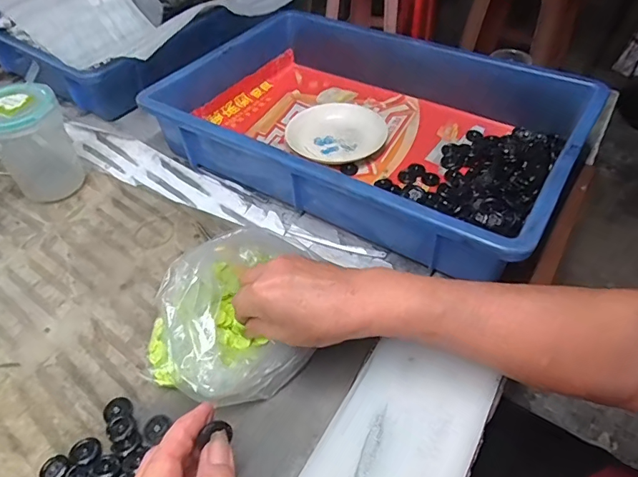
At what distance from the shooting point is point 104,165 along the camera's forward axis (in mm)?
538

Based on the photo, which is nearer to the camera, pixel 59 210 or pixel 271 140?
pixel 59 210

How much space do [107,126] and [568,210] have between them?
0.561 m

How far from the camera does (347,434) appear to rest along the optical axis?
12.73 inches

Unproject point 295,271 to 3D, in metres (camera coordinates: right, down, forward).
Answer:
(-0.017, 0.023, 0.325)

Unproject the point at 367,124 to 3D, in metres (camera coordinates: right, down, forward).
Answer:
(0.059, -0.137, 0.556)

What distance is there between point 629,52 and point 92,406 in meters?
1.995

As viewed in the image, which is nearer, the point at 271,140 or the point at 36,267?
the point at 36,267

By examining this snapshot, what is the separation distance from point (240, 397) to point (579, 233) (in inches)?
47.68

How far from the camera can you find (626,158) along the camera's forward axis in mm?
1445

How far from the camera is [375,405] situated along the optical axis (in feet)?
1.108

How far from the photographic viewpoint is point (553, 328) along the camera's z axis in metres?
0.289

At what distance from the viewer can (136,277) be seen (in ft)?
1.414

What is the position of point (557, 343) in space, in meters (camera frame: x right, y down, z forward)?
(0.148, 0.066, 0.289)

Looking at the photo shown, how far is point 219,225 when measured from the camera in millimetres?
476

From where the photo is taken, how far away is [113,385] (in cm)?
36.1

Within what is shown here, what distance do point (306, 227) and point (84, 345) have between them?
225mm

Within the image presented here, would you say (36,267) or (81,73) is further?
(81,73)

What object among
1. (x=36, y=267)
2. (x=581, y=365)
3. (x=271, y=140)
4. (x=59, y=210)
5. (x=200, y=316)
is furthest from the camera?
(x=271, y=140)

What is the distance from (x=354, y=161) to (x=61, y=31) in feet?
1.247

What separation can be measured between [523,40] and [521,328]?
1798 mm

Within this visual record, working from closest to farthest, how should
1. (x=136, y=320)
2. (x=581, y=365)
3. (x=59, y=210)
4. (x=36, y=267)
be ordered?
(x=581, y=365), (x=136, y=320), (x=36, y=267), (x=59, y=210)

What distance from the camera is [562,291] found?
310 mm
